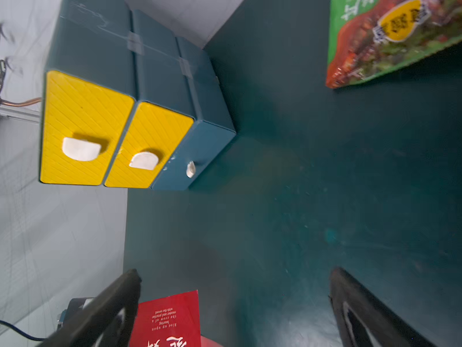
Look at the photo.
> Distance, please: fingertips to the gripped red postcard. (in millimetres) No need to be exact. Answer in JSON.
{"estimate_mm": 210}
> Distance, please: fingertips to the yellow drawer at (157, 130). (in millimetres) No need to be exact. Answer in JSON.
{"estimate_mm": 205}
